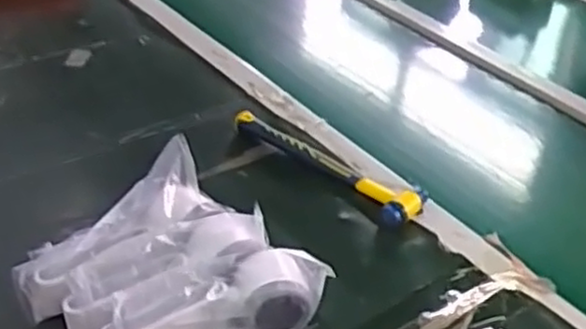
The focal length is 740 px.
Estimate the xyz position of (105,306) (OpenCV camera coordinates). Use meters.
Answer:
(-0.145, 0.110, 0.580)

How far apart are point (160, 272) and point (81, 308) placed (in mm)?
64

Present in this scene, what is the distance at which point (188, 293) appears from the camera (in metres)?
0.569

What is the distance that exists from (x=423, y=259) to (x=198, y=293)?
0.231 metres

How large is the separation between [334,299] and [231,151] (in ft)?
0.810

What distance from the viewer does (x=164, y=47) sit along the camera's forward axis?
1.027 meters

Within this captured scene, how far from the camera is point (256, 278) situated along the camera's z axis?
58.9cm

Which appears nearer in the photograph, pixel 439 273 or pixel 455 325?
pixel 455 325

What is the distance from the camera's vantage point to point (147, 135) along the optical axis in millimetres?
853

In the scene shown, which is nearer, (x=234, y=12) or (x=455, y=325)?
(x=455, y=325)

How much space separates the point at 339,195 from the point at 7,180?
0.331m

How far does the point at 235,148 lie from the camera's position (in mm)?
835

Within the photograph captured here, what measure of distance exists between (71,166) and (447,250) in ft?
1.276

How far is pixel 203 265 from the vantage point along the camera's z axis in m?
0.599

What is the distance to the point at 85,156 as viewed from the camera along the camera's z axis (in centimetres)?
79.3

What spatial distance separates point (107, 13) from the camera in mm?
1089

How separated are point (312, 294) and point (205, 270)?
3.47 inches

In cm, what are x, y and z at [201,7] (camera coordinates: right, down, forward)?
(-20.6, -35.6, 168.9)

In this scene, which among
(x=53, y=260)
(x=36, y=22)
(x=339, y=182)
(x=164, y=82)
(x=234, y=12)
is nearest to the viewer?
(x=53, y=260)

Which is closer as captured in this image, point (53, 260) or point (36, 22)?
point (53, 260)

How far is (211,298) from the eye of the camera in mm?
580

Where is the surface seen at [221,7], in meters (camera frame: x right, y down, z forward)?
(-0.161, -0.353, 1.671)

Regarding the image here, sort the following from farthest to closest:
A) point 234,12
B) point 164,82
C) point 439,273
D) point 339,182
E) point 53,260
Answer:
1. point 234,12
2. point 164,82
3. point 339,182
4. point 439,273
5. point 53,260
